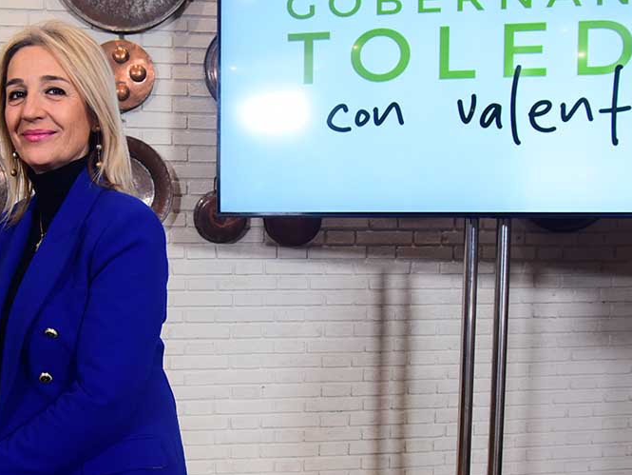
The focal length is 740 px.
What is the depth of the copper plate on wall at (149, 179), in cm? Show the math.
Endpoints: (126, 139), (177, 197)
True size ≈ 26.8 cm
Size in the image = sqrt((177 - 126)^2 + (197 - 139)^2) = 77 px
Distance from the camera = focal length * true size / size in the image = 740 * 26.8 / 77 = 257.6 cm
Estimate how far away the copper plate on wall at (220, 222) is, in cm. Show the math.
Endpoints: (197, 201), (241, 239)
True size ≈ 20.5 cm
Size in the image = sqrt((241 - 197)^2 + (239 - 201)^2) = 58 px
Distance from the camera = focal length * true size / size in the image = 740 * 20.5 / 58 = 261.6 cm
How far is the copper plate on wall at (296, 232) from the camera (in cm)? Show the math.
Endpoints: (263, 229), (320, 229)
True size ≈ 20.4 cm
Size in the image = 320 - 263 = 57 px
Distance from the camera = focal length * true size / size in the image = 740 * 20.4 / 57 = 264.8 cm
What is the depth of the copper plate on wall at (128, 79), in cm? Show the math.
Endpoints: (116, 38), (136, 109)
True size ≈ 25.1 cm
Size in the image = sqrt((136 - 116)^2 + (109 - 38)^2) = 74 px
Distance from the camera = focal length * true size / size in the image = 740 * 25.1 / 74 = 251.0 cm
